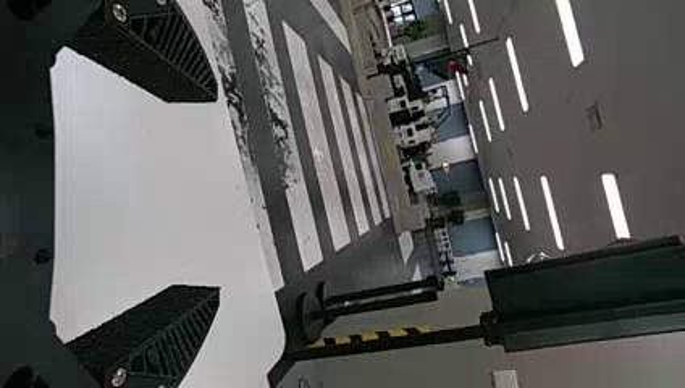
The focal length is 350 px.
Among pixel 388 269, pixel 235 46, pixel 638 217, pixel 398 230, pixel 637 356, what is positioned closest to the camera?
pixel 637 356

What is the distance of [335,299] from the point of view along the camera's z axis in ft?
9.018

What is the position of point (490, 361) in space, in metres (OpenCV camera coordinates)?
(0.848, 1.008, 2.078)

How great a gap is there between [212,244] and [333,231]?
280.2 cm

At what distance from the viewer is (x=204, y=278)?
49.6 centimetres

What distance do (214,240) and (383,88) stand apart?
665.1 centimetres

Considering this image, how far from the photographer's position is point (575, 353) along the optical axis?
6.467ft

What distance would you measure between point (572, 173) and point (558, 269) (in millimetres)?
3810

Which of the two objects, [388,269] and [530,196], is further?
[530,196]

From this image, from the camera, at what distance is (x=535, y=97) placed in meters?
5.289

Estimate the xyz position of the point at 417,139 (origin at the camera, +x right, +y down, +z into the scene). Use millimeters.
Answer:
(1883, -1425, 9508)

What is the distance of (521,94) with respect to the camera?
19.430 feet

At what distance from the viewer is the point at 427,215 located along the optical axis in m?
8.196

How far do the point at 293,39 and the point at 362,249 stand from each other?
94.27 inches

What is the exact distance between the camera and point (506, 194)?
9.665 metres

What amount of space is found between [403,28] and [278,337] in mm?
14887

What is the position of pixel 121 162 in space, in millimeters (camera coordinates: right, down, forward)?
(-268, -36, 413)

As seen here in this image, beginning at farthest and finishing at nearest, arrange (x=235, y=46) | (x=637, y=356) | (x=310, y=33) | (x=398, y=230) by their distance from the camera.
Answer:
(x=398, y=230) → (x=310, y=33) → (x=235, y=46) → (x=637, y=356)

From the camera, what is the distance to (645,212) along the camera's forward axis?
3.056 m

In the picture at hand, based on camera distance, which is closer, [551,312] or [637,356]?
[551,312]

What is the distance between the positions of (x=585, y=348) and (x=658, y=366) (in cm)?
33.0

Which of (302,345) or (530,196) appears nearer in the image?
(302,345)

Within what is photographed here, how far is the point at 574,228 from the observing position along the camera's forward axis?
4.973 meters
